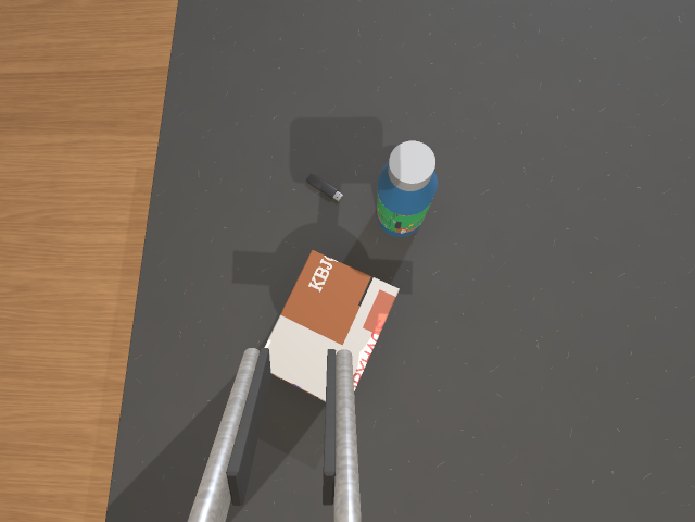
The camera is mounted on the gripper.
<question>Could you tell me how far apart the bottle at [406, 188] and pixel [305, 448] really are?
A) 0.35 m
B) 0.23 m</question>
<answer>B)</answer>
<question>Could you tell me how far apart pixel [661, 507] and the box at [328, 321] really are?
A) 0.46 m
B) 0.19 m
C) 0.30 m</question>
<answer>C)</answer>
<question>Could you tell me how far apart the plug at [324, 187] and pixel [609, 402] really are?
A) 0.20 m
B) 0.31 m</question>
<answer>B)</answer>
